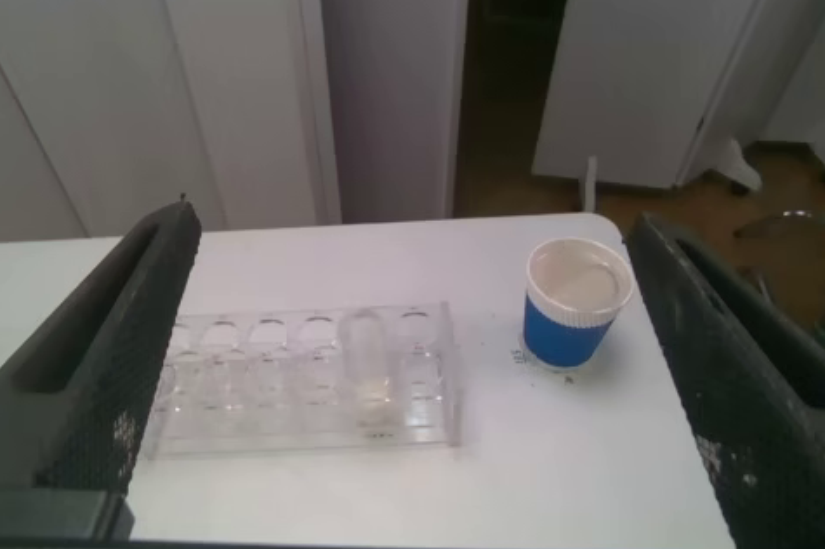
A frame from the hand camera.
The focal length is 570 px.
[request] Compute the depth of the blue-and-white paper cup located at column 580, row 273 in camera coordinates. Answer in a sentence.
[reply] I'd say 16.5 in.
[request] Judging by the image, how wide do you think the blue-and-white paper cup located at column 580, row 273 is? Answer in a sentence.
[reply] I'd say 2.6 in.
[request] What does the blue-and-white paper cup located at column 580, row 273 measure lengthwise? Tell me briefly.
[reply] Approximately 4.0 in.
